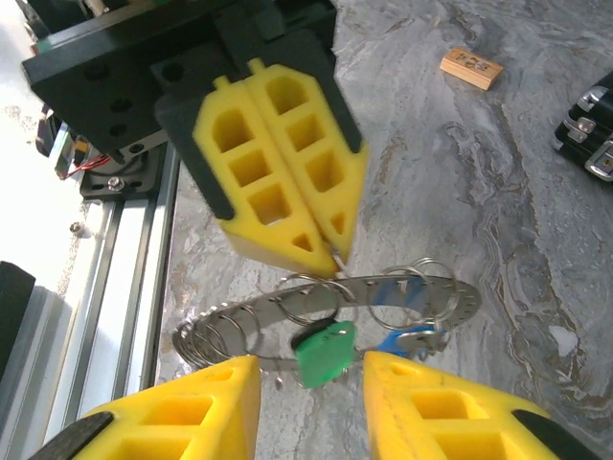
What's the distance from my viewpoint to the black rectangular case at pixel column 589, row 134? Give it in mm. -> 314 mm
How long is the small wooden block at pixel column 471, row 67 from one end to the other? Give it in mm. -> 62 mm
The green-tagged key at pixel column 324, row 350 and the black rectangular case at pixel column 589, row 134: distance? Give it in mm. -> 324 mm
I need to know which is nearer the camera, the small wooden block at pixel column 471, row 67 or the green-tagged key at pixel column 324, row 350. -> The green-tagged key
